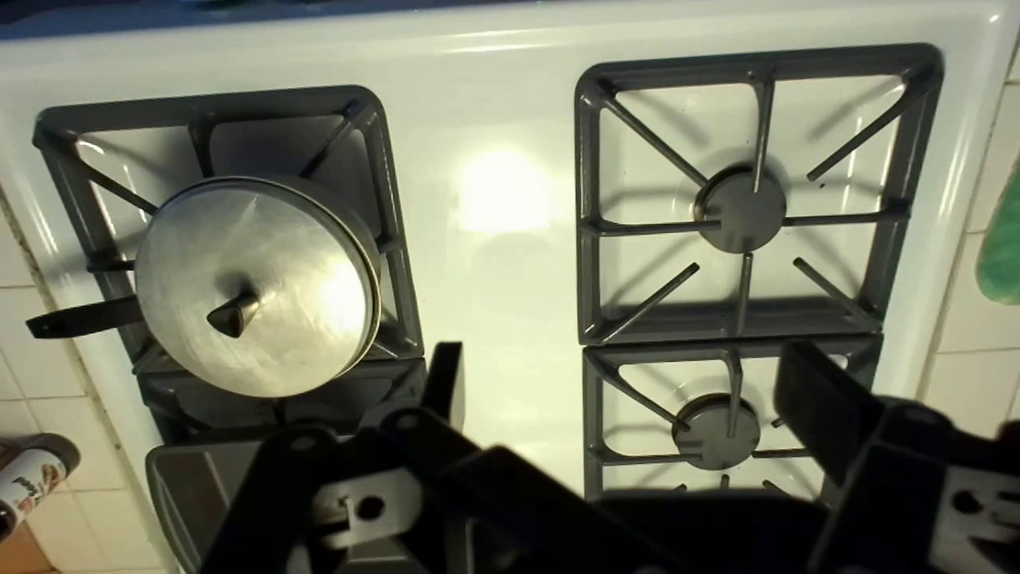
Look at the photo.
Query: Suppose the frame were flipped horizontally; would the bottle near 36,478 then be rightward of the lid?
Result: Yes
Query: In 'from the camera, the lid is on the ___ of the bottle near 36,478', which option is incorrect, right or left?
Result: Left
